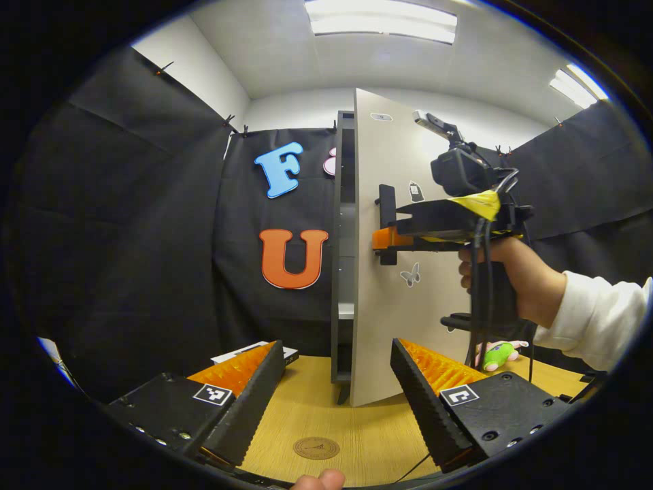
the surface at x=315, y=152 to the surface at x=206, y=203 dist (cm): 64.7
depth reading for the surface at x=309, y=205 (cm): 101.3
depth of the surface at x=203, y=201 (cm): 89.4
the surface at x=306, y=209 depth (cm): 100.7
